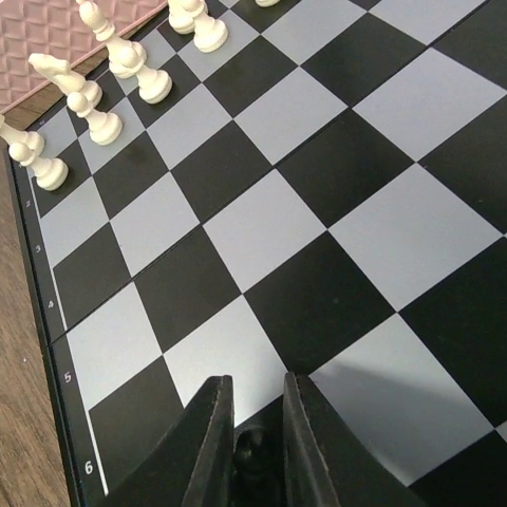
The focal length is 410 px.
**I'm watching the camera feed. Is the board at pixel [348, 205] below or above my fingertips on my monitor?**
above

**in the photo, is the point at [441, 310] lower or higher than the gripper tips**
higher

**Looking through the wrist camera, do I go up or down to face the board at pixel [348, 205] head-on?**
up

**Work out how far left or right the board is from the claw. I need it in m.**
right: 0.027 metres

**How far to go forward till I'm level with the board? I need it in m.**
around 0.045 metres

